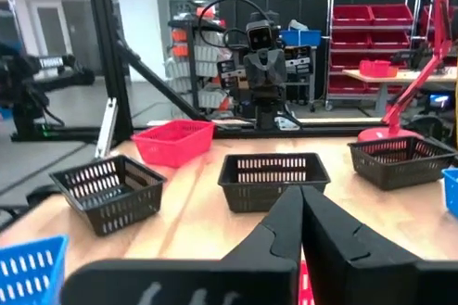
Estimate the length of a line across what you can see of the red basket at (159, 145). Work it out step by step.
Real span: about 15.6 cm
Opposite edges: (141, 156), (213, 130)
Span in the image = sqrt((213 - 141)^2 + (156 - 130)^2) = 77 px
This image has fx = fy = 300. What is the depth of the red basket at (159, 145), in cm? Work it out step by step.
Distance from the camera = focal length * real span / span in the image = 300 * 15.6 / 77 = 60.8 cm
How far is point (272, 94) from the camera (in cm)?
70.1
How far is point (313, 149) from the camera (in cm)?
67.3
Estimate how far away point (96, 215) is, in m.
0.359
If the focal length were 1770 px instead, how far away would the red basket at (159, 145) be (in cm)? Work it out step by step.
Distance from the camera = focal length * real span / span in the image = 1770 * 15.6 / 77 = 358.6 cm
